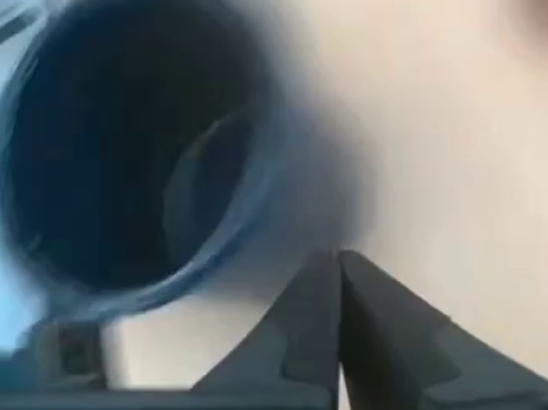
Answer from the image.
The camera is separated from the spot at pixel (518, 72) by 327 mm.
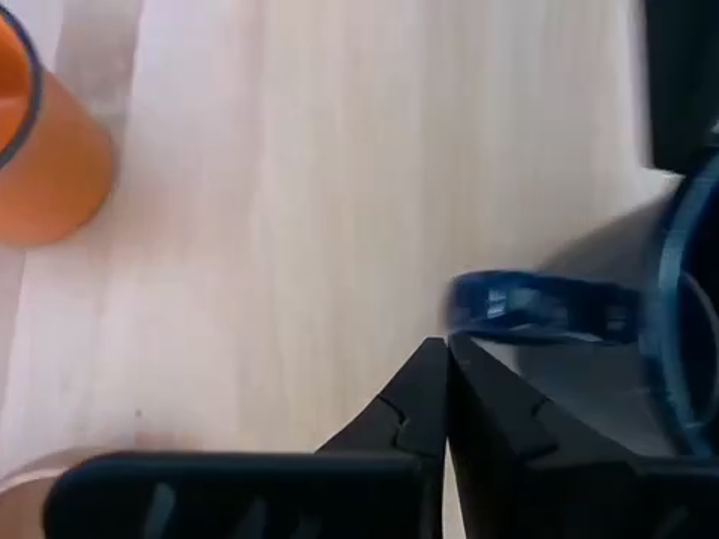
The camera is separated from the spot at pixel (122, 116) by 342 mm.
